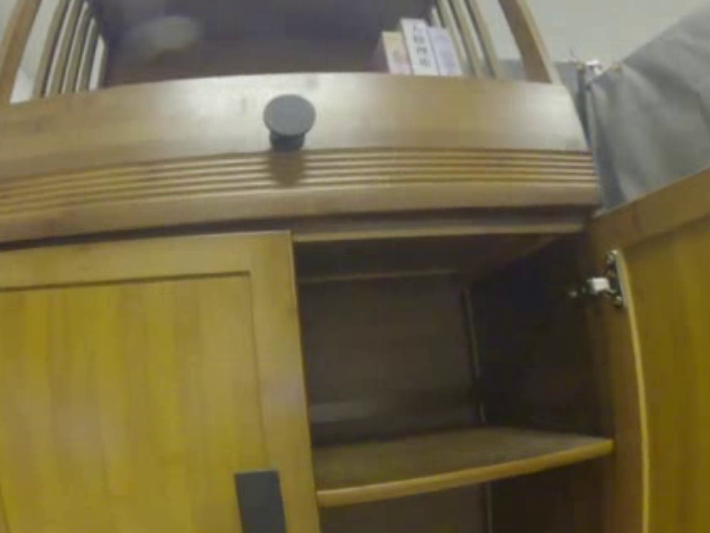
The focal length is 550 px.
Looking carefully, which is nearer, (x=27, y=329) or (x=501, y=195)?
(x=27, y=329)

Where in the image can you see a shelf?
(452, 458)

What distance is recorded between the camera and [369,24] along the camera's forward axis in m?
0.97

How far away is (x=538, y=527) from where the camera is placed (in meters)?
0.60

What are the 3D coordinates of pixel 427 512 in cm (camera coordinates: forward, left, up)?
(76.8, -12.2, -44.1)

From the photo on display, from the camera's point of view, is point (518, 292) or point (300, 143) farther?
point (518, 292)

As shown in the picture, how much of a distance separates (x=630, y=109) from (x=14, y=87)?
4.323 ft

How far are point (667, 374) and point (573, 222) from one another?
0.19 m

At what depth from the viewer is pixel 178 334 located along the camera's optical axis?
0.41 m

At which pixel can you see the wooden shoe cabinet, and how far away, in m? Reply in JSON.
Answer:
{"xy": [275, 170], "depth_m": 0.463}

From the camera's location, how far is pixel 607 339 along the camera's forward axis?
47.5cm

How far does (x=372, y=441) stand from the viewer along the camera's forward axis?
0.68 meters

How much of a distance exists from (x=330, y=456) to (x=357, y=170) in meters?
0.36

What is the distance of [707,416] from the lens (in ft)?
1.12

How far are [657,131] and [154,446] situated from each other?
1269 mm

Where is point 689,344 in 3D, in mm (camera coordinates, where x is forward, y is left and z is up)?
(371, -272, -66)

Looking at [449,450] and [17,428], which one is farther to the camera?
[449,450]

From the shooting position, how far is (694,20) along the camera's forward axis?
0.95 meters

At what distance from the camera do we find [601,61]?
4.430 ft
